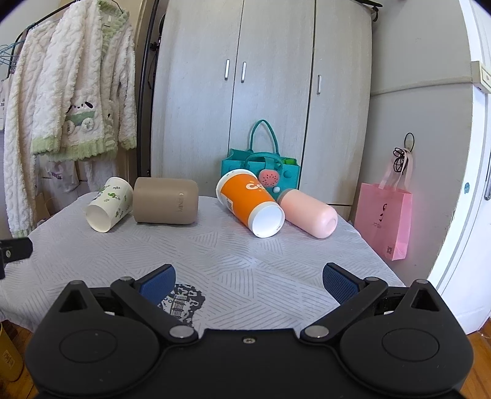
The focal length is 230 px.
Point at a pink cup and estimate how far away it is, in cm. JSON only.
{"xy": [308, 212], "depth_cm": 38.0}
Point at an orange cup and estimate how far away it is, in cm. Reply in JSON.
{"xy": [250, 203], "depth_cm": 36.2}
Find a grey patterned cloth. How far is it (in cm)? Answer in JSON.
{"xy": [230, 255], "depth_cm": 30.4}
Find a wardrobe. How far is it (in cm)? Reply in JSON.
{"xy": [261, 92], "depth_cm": 90.5}
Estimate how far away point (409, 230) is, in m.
0.70
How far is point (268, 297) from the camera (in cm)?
23.6
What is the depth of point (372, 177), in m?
1.03
